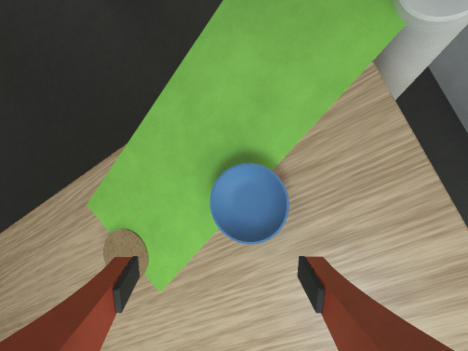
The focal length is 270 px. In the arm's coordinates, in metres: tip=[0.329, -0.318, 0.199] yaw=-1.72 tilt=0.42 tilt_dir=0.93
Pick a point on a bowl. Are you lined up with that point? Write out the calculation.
Bowl: pixel (249, 203)
Spot straight below the gripper: (292, 201)
Error right in the image ≈ -0.055 m
Error up in the image ≈ -0.003 m
Image right, in the arm's axes = (cos(yaw), sin(yaw)) = (cos(-1.72), sin(-1.72)) = (-0.149, -0.989)
Image up, in the arm's axes = (-sin(yaw), cos(yaw)) = (0.989, -0.149)
Move = error right × image right + error up × image up = -0.055 × (-0.149, -0.989) + (-0.003) × (0.989, -0.149) = (0.005, 0.055) m
Goal = tip + move = (0.329, -0.318) + (0.005, 0.055) = (0.334, -0.263) m
Length of the move = √(0.005² + 0.055²) = 0.055 m
Lined up (within 0.02 m)? 0.055 ≥ 0.02, so no
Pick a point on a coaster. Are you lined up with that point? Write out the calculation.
Coaster: pixel (127, 247)
Spot straight below the gripper: (292, 201)
Error right in the image ≈ -0.267 m
Error up in the image ≈ -0.084 m
Image right, in the arm's axes = (cos(yaw), sin(yaw)) = (cos(-1.72), sin(-1.72)) = (-0.149, -0.989)
Image up, in the arm's axes = (-sin(yaw), cos(yaw)) = (0.989, -0.149)
Move = error right × image right + error up × image up = -0.267 × (-0.149, -0.989) + (-0.084) × (0.989, -0.149) = (-0.043, 0.277) m
Goal = tip + move = (0.329, -0.318) + (-0.043, 0.277) = (0.286, -0.041) m
Length of the move = √((-0.043)² + 0.277²) = 0.280 m
Lined up (within 0.02 m)? 0.280 ≥ 0.02, so no
